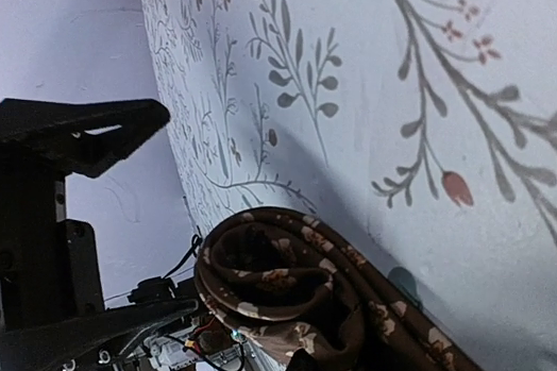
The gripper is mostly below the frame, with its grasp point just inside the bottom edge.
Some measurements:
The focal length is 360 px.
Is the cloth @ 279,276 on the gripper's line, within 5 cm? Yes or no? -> Yes
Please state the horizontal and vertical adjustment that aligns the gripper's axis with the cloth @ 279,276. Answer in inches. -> left: 0.5, up: 1.0
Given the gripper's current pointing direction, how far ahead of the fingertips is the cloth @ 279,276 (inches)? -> 0.3
